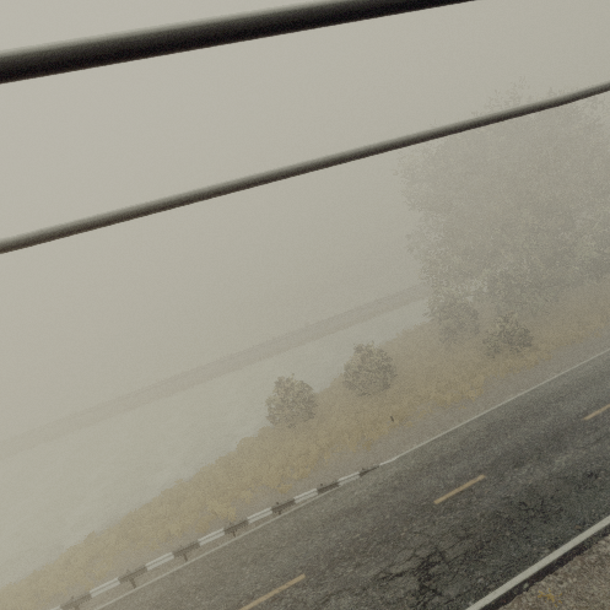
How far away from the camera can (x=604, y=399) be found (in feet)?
55.0

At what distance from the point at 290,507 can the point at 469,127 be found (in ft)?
54.0

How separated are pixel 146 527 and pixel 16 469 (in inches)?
1014

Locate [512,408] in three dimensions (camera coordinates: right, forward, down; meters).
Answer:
(9.67, 18.32, 4.92)

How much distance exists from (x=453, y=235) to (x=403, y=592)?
83.5 feet

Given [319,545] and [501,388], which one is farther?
[501,388]

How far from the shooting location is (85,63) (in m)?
1.15

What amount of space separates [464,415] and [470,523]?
7682 mm

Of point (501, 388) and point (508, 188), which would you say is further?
point (508, 188)

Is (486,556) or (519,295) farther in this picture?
(519,295)

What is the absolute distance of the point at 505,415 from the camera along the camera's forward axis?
1787 cm

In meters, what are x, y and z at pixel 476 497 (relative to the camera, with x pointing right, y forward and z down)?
(5.94, 13.23, 6.73)

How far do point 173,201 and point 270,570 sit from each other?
14001mm

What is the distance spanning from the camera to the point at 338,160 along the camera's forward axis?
2.76 metres

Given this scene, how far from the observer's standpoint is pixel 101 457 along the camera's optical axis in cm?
3012

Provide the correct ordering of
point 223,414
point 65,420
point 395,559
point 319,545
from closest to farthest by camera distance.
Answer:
point 395,559
point 319,545
point 223,414
point 65,420

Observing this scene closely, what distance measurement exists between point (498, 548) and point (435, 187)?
2375 centimetres

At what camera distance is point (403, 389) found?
79.7ft

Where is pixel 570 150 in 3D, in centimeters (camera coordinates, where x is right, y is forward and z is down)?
(1765, 2795, -1011)

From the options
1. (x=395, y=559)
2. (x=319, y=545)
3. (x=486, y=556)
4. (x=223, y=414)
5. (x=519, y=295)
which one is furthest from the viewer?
(x=223, y=414)

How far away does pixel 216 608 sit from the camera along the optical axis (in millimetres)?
11600

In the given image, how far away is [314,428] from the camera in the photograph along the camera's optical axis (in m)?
22.8

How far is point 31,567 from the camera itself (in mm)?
17621
